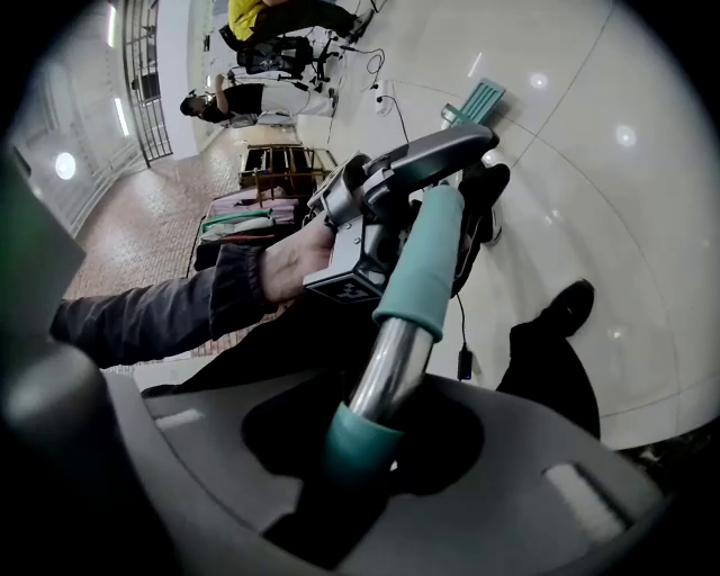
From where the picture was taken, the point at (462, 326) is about 23.7in away.
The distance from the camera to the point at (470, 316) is 22.5in.
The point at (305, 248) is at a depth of 7.3in.
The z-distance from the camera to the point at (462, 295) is 23.3in.
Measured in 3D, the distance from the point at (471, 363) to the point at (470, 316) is 7.6in.
